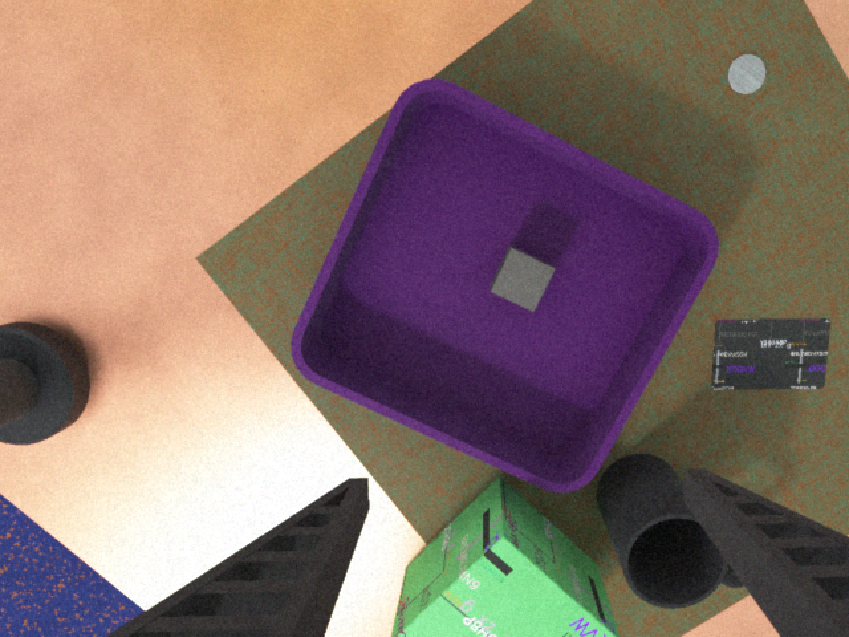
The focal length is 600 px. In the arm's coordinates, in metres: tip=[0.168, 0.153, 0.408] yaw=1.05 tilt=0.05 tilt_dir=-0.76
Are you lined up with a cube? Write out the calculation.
Cube: pixel (522, 278)
Going straight down, the gripper lands at: (496, 290)
Gap right in the picture ≈ 0.016 m
Gap up in the picture ≈ 0.012 m
Picture right, in the arm's axes = (cos(yaw), sin(yaw)) = (cos(1.05), sin(1.05)) = (0.498, 0.867)
Picture up, in the arm's axes = (-sin(yaw), cos(yaw)) = (-0.867, 0.498)
Move = gap right × picture right + gap up × picture up = 0.016 × (0.498, 0.867) + 0.012 × (-0.867, 0.498) = (-0.002, 0.020) m
New position = tip + move = (0.168, 0.153) + (-0.002, 0.020) = (0.166, 0.173) m
Distance to move = √((-0.002)² + 0.020²) = 0.02010 m
Lined up (within 0.02 m)? 0.02010 ≥ 0.02, so no
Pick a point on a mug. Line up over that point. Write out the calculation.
Mug: pixel (667, 547)
Going straight down, the gripper lands at: (496, 290)
Gap right in the picture ≈ 0.124 m
Gap up in the picture ≈ -0.192 m
Picture right, in the arm's axes = (cos(yaw), sin(yaw)) = (cos(1.05), sin(1.05)) = (0.498, 0.867)
Picture up, in the arm's axes = (-sin(yaw), cos(yaw)) = (-0.867, 0.498)
Move = gap right × picture right + gap up × picture up = 0.124 × (0.498, 0.867) + (-0.192) × (-0.867, 0.498) = (0.228, 0.012) m
New position = tip + move = (0.168, 0.153) + (0.228, 0.012) = (0.396, 0.165) m
Distance to move = √(0.228² + 0.012²) = 0.228 m
Already lined up (within 0.02 m)? 0.228 ≥ 0.02, so no
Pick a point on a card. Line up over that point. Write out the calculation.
Card: pixel (770, 353)
Going straight down, the gripper lands at: (496, 290)
Gap right in the picture ≈ 0.205 m
Gap up in the picture ≈ -0.053 m
Picture right, in the arm's axes = (cos(yaw), sin(yaw)) = (cos(1.05), sin(1.05)) = (0.498, 0.867)
Picture up, in the arm's axes = (-sin(yaw), cos(yaw)) = (-0.867, 0.498)
Move = gap right × picture right + gap up × picture up = 0.205 × (0.498, 0.867) + (-0.053) × (-0.867, 0.498) = (0.148, 0.151) m
New position = tip + move = (0.168, 0.153) + (0.148, 0.151) = (0.316, 0.304) m
Distance to move = √(0.148² + 0.151²) = 0.211 m
Already lined up (within 0.02 m)? 0.211 ≥ 0.02, so no
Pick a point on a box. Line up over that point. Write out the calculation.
Box: pixel (503, 577)
Going straight down, the gripper lands at: (496, 290)
Gap right in the picture ≈ -0.001 m
Gap up in the picture ≈ -0.177 m
Picture right, in the arm's axes = (cos(yaw), sin(yaw)) = (cos(1.05), sin(1.05)) = (0.498, 0.867)
Picture up, in the arm's axes = (-sin(yaw), cos(yaw)) = (-0.867, 0.498)
Move = gap right × picture right + gap up × picture up = -0.001 × (0.498, 0.867) + (-0.177) × (-0.867, 0.498) = (0.153, -0.089) m
New position = tip + move = (0.168, 0.153) + (0.153, -0.089) = (0.321, 0.064) m
Distance to move = √(0.153² + (-0.089)²) = 0.177 m
Already lined up (within 0.02 m)? 0.177 ≥ 0.02, so no
